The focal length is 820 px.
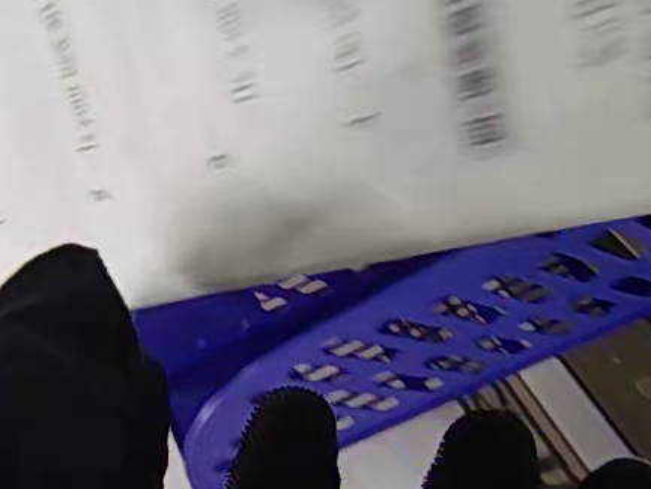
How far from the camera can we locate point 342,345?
339 millimetres

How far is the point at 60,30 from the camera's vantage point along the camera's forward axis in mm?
146

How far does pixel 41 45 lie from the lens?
14.7cm

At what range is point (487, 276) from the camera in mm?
345

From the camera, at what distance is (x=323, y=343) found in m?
0.334

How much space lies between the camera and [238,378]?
1.102 ft

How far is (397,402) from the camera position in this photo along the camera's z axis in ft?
1.301
